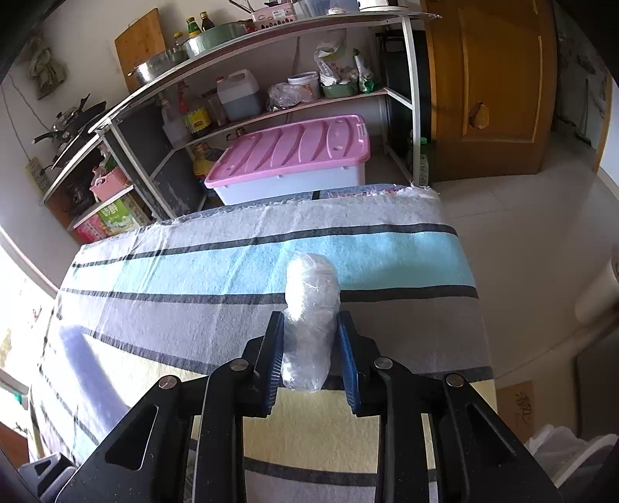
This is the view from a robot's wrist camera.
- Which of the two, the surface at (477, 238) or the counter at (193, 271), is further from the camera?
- The surface at (477, 238) is deeper.
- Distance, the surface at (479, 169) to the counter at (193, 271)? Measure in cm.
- My estimate is 119.1 centimetres.
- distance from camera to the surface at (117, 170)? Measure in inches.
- 25.2 inches.
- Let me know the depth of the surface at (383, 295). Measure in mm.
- 131 millimetres or so.
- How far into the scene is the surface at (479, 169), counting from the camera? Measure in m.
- Approximately 0.839 metres.
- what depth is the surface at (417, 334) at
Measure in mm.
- Roughly 113 millimetres.
